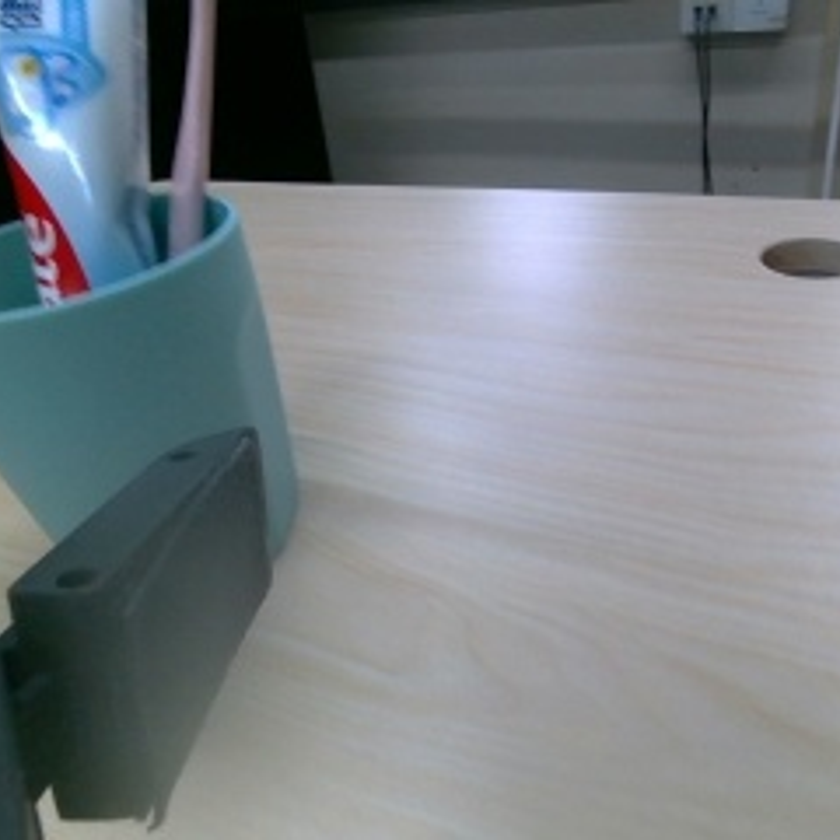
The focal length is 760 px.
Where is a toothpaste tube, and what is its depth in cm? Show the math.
Position in the image: (61, 47)
Opposite edges: (9, 152), (145, 116)
Apparent span = √((145 - 9)² + (152 - 116)²) = 141 px
Actual span ≈ 3.5 cm
Depth = focal length · actual span / apparent span = 760 · 3.5 / 141 = 18.9 cm
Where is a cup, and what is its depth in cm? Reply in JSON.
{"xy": [92, 379], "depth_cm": 17.3}
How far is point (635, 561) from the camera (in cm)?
21.8
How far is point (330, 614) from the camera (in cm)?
21.5
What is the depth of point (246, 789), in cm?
17.3
